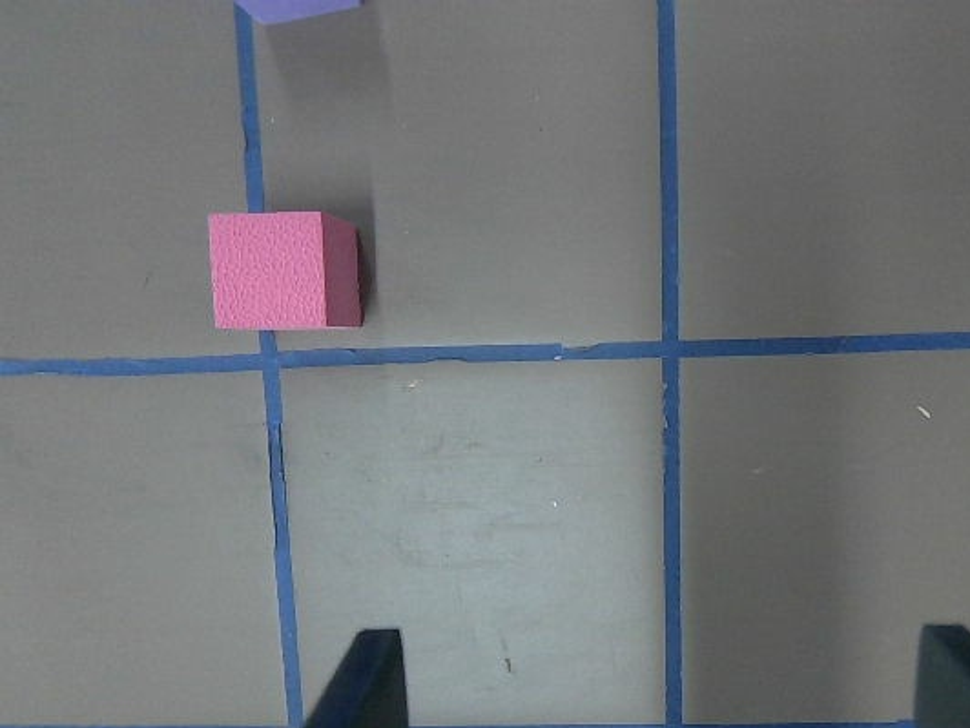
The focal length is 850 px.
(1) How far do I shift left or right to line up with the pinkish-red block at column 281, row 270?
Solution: 7.2 in left.
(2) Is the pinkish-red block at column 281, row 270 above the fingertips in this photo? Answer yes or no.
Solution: Yes.
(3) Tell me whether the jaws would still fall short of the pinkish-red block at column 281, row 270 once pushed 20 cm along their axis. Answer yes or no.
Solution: Yes.
